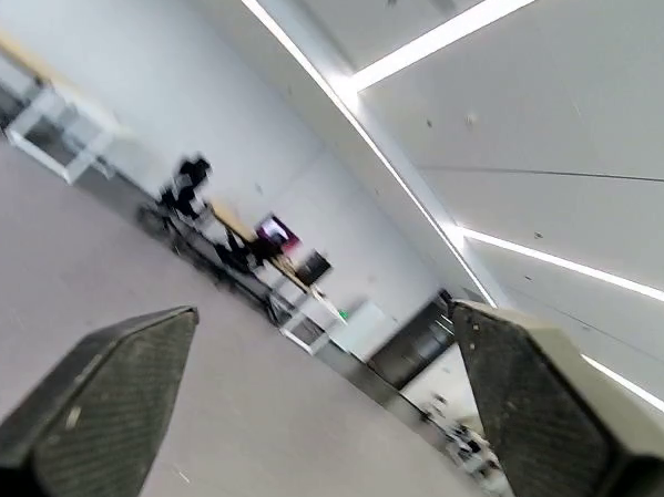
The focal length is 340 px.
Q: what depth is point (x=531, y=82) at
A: Around 2.0 m
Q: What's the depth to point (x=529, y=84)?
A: Around 2.0 m
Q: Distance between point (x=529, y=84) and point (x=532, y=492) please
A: Around 2.4 m
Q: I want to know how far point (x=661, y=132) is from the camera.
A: Around 1.6 m
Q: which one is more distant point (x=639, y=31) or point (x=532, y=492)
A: Point (x=639, y=31)
